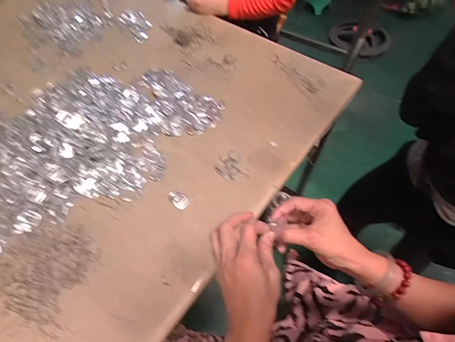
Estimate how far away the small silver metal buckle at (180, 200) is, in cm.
57.8
